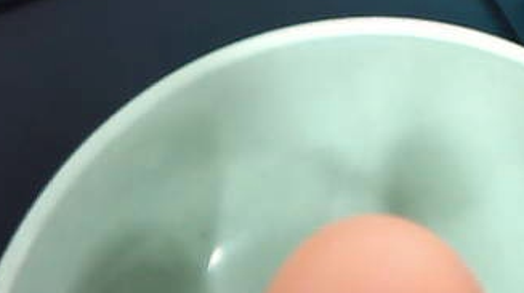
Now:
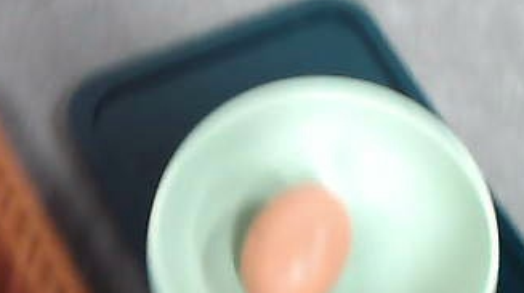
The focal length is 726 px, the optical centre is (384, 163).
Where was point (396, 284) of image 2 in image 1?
out of view
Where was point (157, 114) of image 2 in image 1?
[43, 72]
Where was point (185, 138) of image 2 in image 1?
[97, 120]
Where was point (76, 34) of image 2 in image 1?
out of view
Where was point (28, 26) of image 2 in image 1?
out of view
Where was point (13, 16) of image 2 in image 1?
out of view
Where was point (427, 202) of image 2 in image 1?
out of view
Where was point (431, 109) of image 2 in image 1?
out of view
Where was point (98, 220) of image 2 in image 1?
out of view
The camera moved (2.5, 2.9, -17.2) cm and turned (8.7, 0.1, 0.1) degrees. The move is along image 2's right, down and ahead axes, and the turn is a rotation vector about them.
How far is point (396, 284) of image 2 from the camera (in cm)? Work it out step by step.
Match in image 1: out of view, so can't triangulate
Depth ≈ 33.1 cm
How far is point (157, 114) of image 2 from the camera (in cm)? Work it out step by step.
Match in image 1: (43, 72)
Lens distortion: small
Corrected for the turn = (43, 72) rotated by (-8.7, -0.1, -0.1) degrees = (44, 183)
Shift in x = 44 − 157 = -113 px
Pixels from centre = 44 − 384 = -340 px
Depth = (focal length × move right − pixels from centre × move ahead) ÷ shift = (726 × 2.5 − (-340) × (-17.2)) ÷ (-113) = (1815 − 5848) ÷ (-113) = -4033 ÷ (-113) = 35.7 cm
